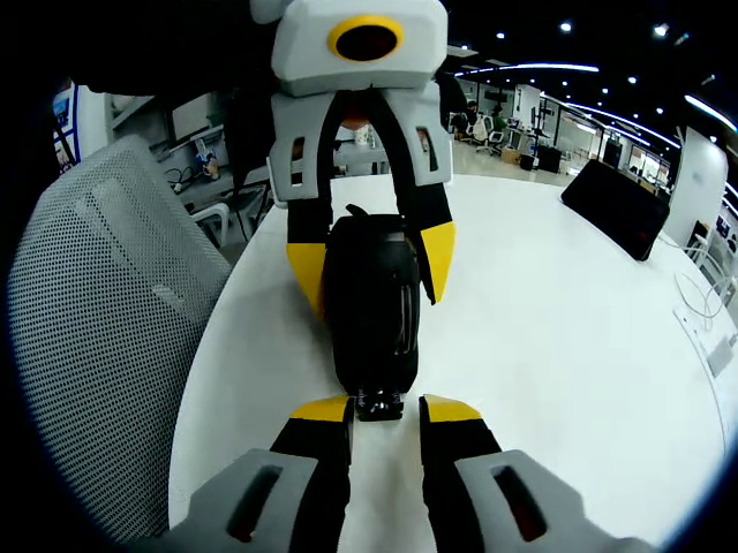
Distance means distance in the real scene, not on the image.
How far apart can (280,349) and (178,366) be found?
0.11 metres

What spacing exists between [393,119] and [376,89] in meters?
0.02

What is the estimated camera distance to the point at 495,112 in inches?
152.80

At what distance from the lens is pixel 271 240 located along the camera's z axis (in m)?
0.28

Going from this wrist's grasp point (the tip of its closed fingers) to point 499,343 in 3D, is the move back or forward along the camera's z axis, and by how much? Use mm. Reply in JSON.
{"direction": "forward", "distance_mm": 32}

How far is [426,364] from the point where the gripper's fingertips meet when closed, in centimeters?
3.7

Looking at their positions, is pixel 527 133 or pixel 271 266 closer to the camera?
pixel 271 266

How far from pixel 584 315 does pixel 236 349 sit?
0.985 feet

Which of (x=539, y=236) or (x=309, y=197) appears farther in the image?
(x=539, y=236)

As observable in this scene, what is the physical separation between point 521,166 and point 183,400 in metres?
4.66

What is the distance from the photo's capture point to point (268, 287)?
0.21m

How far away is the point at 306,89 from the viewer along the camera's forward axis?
8.6 centimetres

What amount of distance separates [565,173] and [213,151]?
211.42 inches

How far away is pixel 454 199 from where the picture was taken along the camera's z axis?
1.147ft

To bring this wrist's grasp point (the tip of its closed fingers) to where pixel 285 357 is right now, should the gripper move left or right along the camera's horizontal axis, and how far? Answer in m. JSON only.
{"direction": "left", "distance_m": 0.068}

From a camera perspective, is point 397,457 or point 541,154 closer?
point 397,457

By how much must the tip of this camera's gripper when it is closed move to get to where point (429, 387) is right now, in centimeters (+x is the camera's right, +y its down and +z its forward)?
(2.7, 0.1, 1.1)

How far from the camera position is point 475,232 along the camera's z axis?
27.5 cm

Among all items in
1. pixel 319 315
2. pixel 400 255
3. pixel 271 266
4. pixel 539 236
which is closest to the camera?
pixel 400 255

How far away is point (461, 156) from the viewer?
344.4 centimetres

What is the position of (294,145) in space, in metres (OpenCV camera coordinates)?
(-0.042, -0.069, 0.104)

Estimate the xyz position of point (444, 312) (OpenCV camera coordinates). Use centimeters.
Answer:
(5.1, 2.2, 18.3)

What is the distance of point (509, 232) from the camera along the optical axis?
27.6 cm

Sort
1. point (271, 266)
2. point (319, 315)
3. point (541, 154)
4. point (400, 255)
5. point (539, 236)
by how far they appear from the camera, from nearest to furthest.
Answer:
point (400, 255) < point (319, 315) < point (271, 266) < point (539, 236) < point (541, 154)

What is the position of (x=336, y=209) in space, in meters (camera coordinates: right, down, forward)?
(-0.059, -0.105, 0.330)

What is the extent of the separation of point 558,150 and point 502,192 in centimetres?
475.3

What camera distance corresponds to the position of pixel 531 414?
0.375 feet
